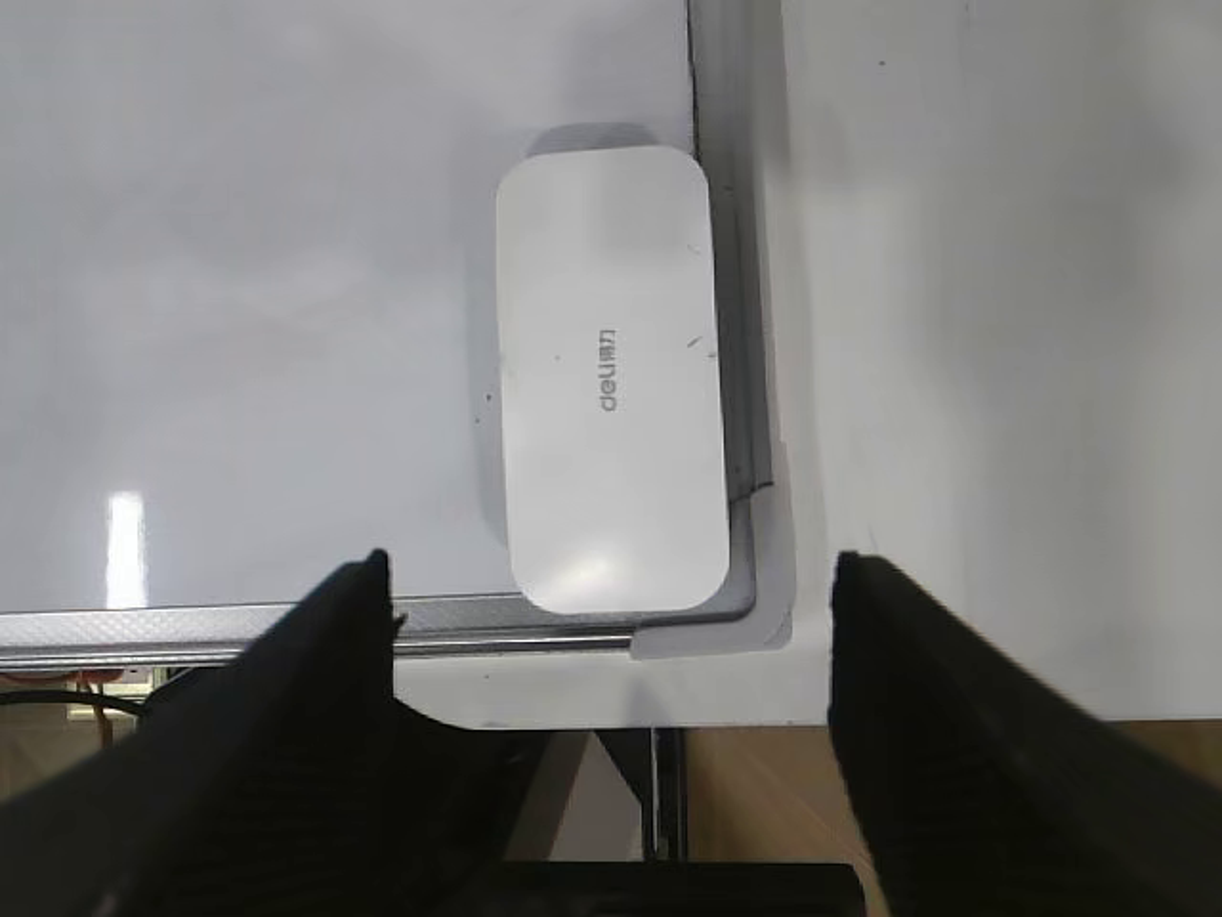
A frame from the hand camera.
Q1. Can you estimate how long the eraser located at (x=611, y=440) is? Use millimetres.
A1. 137 millimeters.

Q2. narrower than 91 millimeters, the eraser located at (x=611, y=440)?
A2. Yes.

